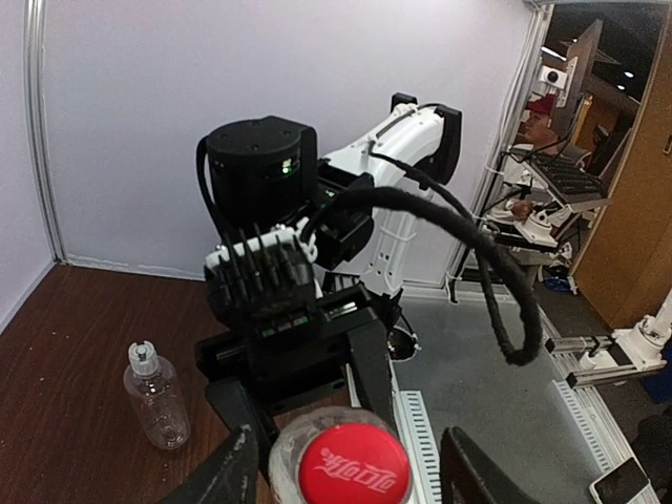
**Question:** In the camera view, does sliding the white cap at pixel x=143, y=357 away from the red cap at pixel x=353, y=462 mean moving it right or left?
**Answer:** Left.

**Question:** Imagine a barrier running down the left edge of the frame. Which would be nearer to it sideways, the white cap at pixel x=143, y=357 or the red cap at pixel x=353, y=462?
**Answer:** The white cap.

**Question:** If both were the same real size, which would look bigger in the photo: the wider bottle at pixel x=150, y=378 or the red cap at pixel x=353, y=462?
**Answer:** The red cap.

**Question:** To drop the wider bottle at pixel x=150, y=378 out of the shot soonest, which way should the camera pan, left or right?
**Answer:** Right.

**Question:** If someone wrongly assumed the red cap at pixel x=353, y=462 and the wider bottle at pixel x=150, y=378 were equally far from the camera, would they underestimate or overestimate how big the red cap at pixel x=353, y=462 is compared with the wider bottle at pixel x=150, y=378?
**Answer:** Overestimate.

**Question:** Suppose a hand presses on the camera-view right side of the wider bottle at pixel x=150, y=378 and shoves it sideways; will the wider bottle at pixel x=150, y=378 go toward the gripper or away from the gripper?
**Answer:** Away from the gripper.

